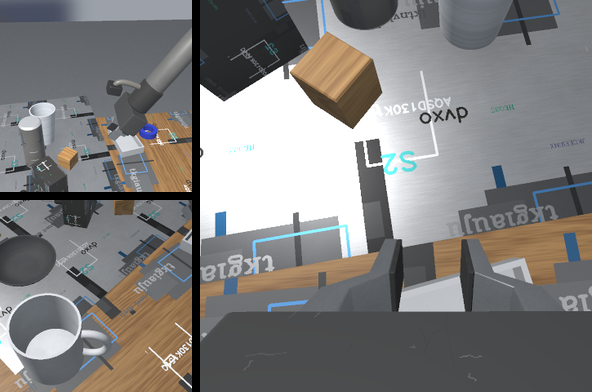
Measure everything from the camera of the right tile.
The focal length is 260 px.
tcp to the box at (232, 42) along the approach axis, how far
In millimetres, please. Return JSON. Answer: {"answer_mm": 81}
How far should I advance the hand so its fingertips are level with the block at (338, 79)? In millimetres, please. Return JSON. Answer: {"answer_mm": 64}
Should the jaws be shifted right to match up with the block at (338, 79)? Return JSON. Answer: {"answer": false}
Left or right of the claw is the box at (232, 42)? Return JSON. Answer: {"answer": "left"}
